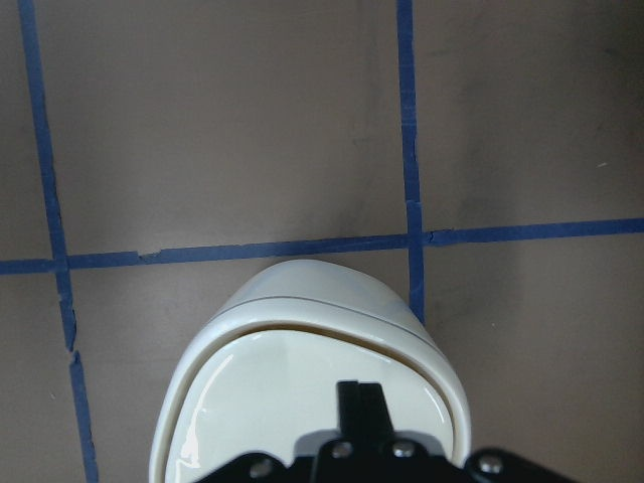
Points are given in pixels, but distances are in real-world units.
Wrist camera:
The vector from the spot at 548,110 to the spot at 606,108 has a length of 37 mm.
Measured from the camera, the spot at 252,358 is 182 mm away.
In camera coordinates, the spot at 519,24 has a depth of 292 mm.
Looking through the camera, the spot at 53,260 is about 319 mm away.
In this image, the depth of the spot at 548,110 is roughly 300 mm.
